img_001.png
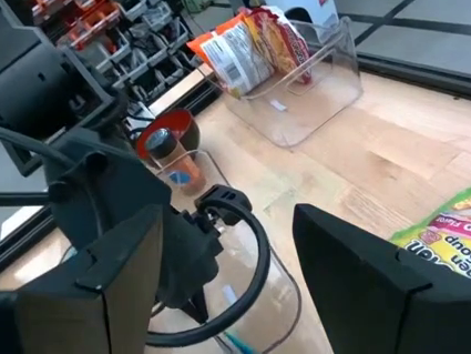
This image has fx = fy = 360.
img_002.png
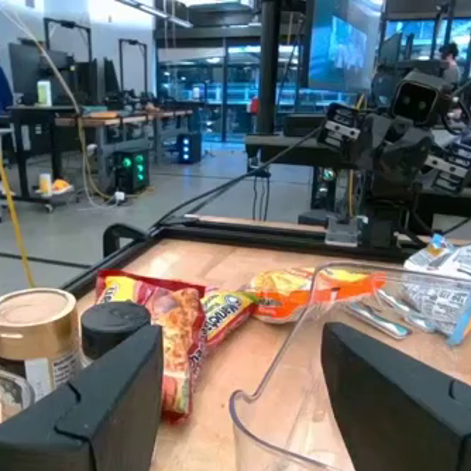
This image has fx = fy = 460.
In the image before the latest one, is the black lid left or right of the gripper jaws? left
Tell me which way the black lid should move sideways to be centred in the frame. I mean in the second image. right
